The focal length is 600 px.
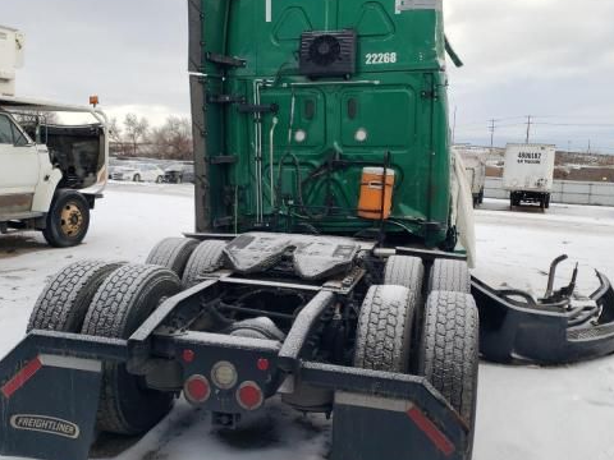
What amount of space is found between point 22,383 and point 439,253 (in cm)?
290

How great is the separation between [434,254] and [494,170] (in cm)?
3848

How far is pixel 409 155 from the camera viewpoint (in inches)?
197

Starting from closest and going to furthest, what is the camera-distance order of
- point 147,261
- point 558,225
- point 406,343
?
1. point 406,343
2. point 147,261
3. point 558,225

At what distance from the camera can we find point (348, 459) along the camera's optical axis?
2531 millimetres

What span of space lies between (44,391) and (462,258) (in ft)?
9.64

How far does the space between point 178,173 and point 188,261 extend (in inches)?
1122

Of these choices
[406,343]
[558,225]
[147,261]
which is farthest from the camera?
[558,225]

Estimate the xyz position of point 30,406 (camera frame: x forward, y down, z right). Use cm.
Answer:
(289, 86, -134)

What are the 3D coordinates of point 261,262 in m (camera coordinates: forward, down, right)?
(3.83, 0.21, -0.29)

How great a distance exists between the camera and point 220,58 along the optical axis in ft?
16.8

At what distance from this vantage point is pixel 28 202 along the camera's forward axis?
10012 millimetres

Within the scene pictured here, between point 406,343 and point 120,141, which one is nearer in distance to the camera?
point 406,343

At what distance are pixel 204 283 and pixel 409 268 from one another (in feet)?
4.51

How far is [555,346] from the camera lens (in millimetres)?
4691

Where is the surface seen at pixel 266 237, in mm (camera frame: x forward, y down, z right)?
(4436, 52, -299)

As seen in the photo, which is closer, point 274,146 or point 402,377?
point 402,377

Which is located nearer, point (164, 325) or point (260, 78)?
point (164, 325)

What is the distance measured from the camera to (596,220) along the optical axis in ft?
63.2

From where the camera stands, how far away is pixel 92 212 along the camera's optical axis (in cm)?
1595

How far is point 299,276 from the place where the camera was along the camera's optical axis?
12.2 feet

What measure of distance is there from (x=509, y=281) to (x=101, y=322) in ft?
21.8

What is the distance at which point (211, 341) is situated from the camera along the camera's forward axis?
271 cm
